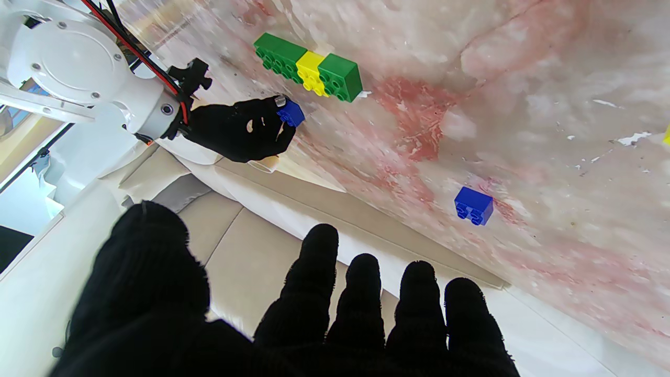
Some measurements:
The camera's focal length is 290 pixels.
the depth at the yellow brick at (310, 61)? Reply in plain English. I'd estimate 26.3 cm.
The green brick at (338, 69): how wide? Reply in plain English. I'd estimate 4.3 cm.
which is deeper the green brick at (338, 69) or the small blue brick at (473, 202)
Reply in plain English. It would be the small blue brick.
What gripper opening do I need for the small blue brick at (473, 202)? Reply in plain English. Around 3.8 cm, I'd say.
